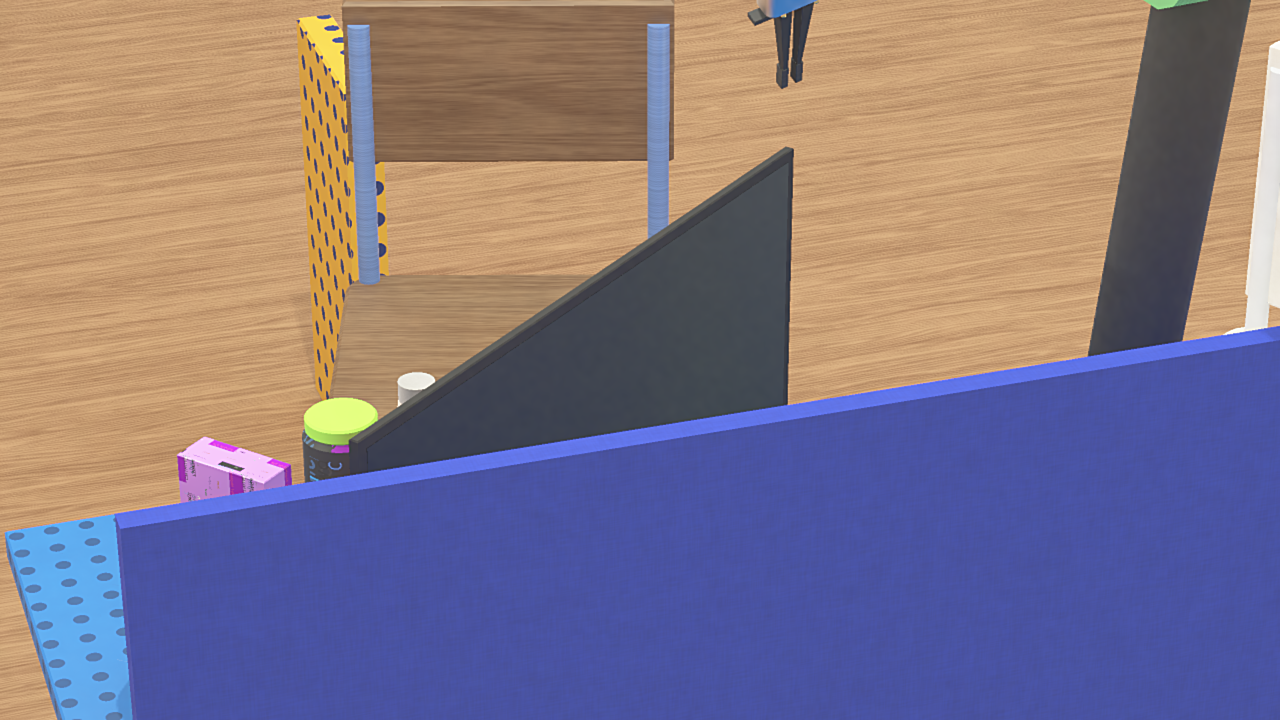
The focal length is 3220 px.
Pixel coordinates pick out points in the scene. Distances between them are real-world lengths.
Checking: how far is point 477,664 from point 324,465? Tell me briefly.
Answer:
Going straight from point 477,664 to point 324,465 covers 0.79 meters.
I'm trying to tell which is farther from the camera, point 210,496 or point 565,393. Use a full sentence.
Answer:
Of point 210,496 and point 565,393, the camera is farther from point 210,496.
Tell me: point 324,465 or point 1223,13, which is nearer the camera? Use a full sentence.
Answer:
Between point 324,465 and point 1223,13, the one that comes first in depth is point 1223,13.
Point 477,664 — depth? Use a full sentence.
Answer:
In this image, the depth of point 477,664 is roughly 2.19 meters.
